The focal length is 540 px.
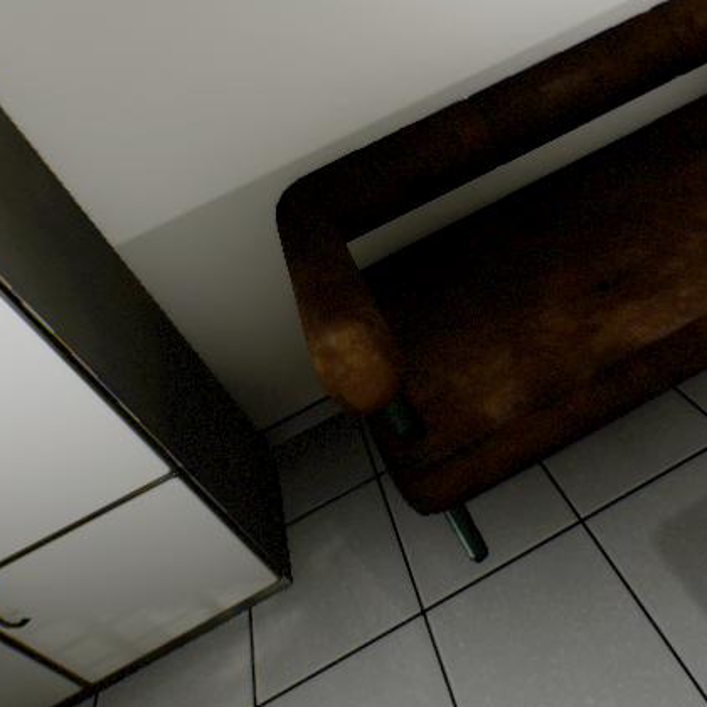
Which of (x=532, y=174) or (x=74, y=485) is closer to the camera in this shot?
(x=74, y=485)

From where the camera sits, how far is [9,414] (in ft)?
4.01

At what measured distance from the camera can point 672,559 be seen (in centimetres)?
135

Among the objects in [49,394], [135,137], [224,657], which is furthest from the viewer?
[224,657]

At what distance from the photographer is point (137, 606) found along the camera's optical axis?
163cm

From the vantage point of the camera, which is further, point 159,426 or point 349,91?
point 349,91

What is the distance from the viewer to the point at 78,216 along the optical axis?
1.51m

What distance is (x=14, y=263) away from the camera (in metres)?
1.14

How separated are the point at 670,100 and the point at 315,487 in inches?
77.3

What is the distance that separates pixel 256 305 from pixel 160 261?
342 millimetres

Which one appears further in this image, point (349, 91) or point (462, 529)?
point (349, 91)

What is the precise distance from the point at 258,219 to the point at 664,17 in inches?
58.4

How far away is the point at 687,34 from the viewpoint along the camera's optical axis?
151 centimetres

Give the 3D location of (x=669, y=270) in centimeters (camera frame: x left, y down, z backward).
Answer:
(-81, -21, -127)

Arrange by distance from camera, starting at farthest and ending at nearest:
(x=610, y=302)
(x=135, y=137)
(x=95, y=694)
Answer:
1. (x=95, y=694)
2. (x=135, y=137)
3. (x=610, y=302)

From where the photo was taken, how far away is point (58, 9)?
136 cm

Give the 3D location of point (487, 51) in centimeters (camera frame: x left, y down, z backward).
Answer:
(-43, -98, -160)

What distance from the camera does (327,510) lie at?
196 cm

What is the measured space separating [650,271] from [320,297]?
87 centimetres

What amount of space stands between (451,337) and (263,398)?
0.96 m

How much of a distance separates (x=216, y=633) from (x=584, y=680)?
108 cm

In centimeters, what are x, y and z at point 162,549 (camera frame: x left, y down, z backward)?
(48, 49, -153)

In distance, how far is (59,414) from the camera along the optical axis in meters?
1.25
